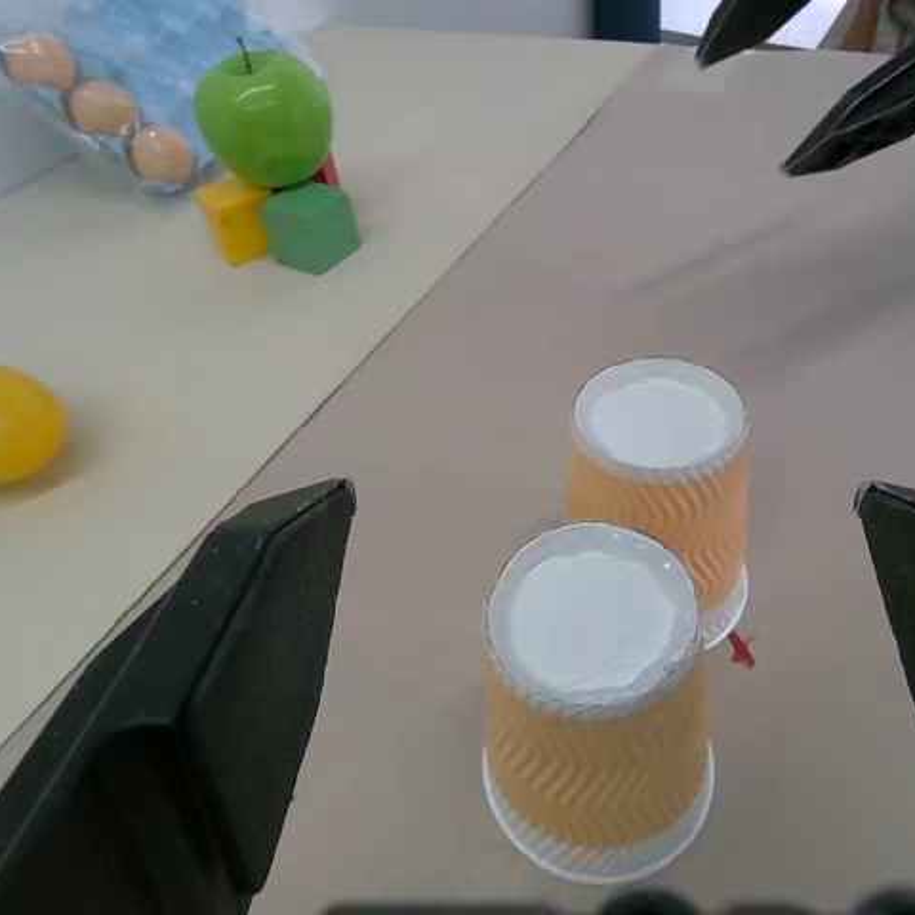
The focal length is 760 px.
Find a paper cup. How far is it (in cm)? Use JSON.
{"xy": [658, 467], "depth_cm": 21.3}
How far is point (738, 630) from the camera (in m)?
0.263
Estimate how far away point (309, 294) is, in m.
0.441
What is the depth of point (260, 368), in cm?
39.2
